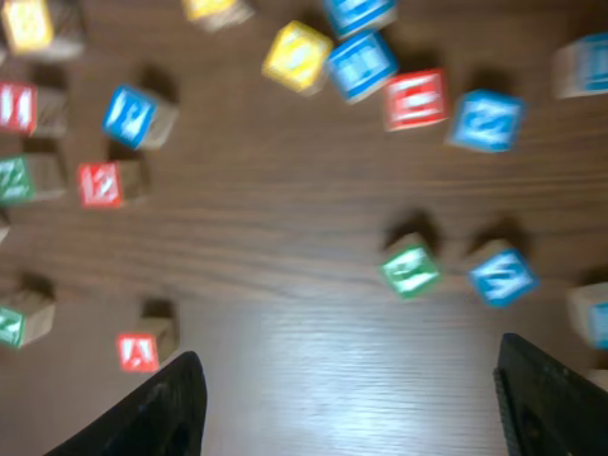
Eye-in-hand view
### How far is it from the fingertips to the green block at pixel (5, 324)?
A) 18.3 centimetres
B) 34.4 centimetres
B

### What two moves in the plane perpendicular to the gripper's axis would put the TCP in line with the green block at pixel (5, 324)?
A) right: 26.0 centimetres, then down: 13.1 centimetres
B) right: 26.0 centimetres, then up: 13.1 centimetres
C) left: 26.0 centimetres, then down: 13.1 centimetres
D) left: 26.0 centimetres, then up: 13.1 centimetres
C

